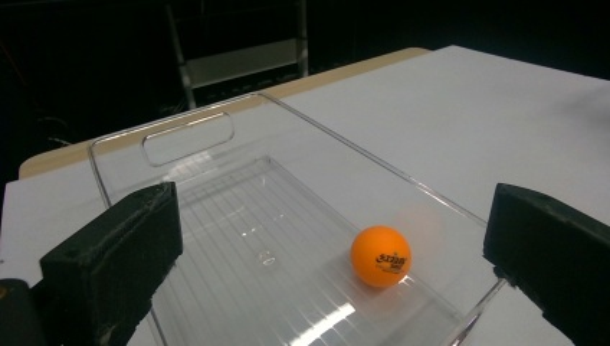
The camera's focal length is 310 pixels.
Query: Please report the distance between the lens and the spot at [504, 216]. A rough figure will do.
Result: 0.08 m
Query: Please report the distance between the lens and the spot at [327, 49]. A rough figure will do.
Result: 2.31 m
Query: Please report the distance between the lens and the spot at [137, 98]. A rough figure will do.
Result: 1.32 m
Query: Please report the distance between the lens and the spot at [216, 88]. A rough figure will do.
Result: 2.06 m
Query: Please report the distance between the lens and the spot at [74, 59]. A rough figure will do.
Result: 1.20 m
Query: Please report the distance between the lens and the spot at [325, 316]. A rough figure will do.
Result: 0.21 m
